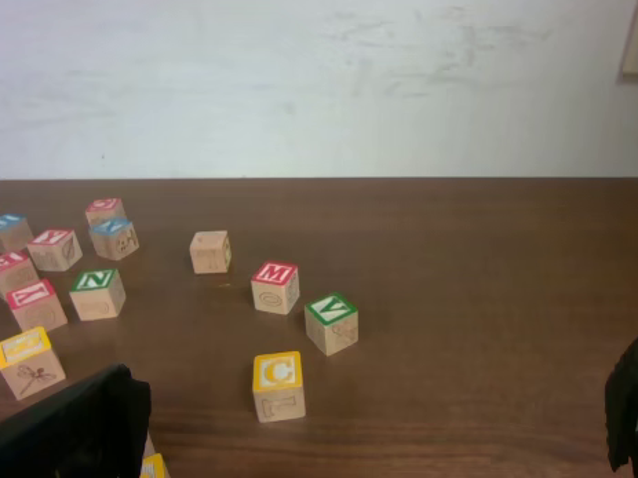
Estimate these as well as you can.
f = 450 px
If a vertical line is drawn on the image halfway between the wooden cube at pixel (29, 365) and the block at pixel (280, 404), is the block at pixel (280, 404) to its right or left? Answer: Right
If a robot asked for the leftmost of the wooden cube at pixel (29, 365) and the block at pixel (280, 404) picked the wooden cube at pixel (29, 365), did it make a mistake? Answer: No
